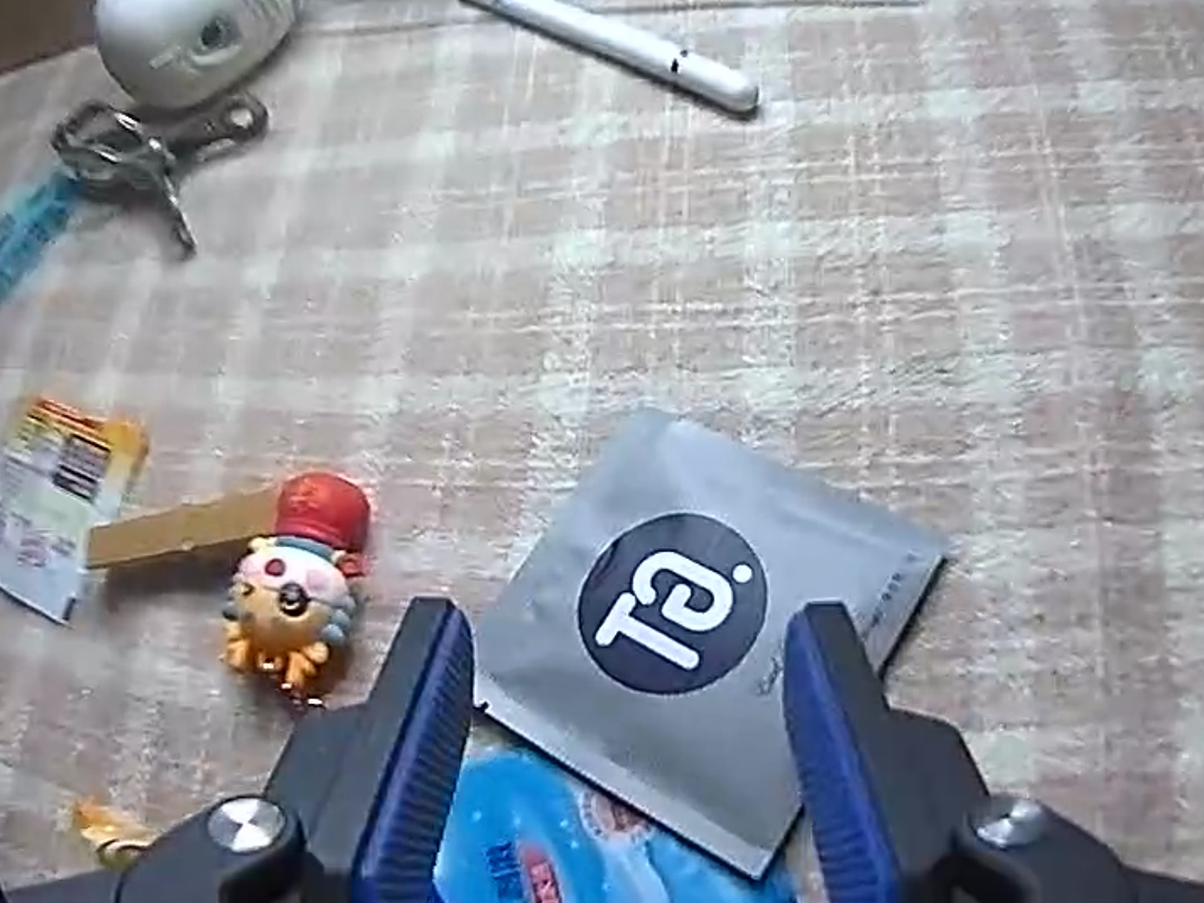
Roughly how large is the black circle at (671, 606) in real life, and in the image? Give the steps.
Real size: about 3.7 cm
Endpoints: (631, 687), (714, 521)
Apparent size = sqrt((714 - 631)^2 + (687 - 521)^2) = 186 px
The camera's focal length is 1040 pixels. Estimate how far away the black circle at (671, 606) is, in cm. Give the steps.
Depth = focal length * real size / apparent size = 1040 * 3.7 / 186 = 20.7 cm
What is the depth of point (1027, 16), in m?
0.26
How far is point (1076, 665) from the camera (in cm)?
17.7
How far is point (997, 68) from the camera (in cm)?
25.3
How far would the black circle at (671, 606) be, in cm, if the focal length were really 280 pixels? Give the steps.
Depth = focal length * real size / apparent size = 280 * 3.7 / 186 = 5.6 cm
